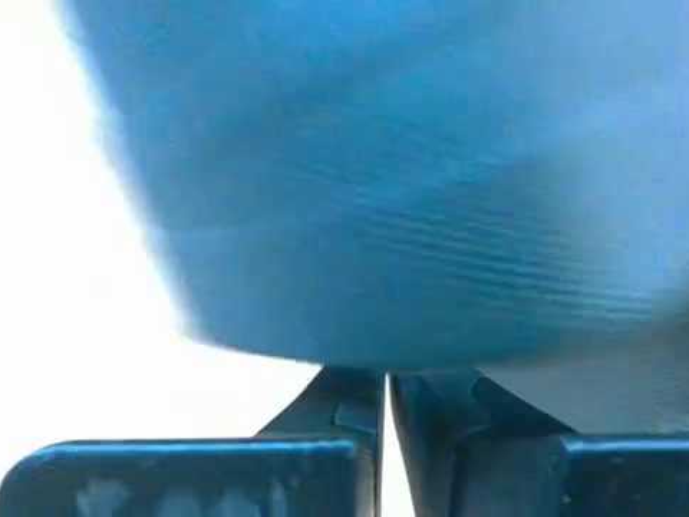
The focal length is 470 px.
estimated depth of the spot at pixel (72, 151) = 0.119 m.
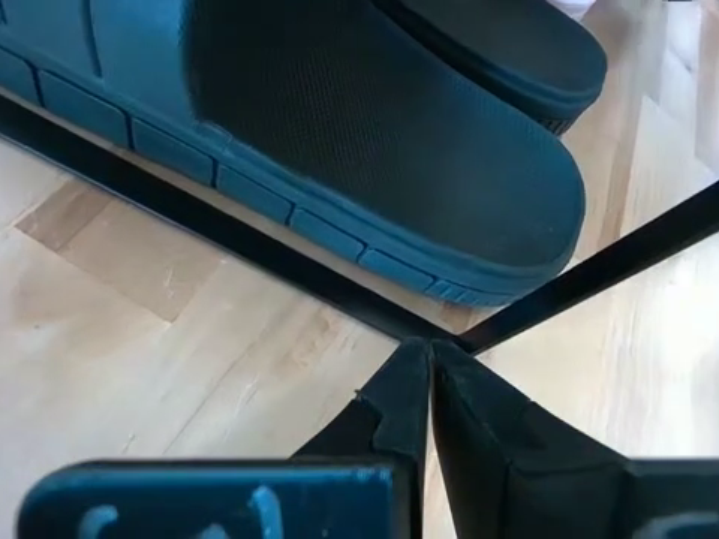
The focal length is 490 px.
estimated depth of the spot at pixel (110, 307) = 0.124 m.
